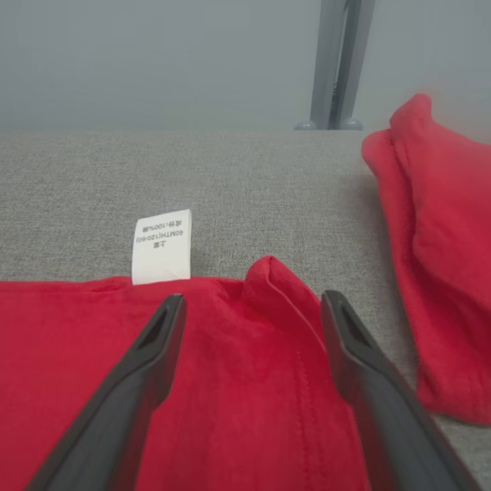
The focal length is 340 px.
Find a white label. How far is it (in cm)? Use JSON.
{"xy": [161, 247], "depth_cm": 14.0}
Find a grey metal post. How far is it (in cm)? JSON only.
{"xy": [337, 61], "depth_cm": 49.7}
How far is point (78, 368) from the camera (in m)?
0.127
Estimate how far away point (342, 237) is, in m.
0.183
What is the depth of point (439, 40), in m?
0.466
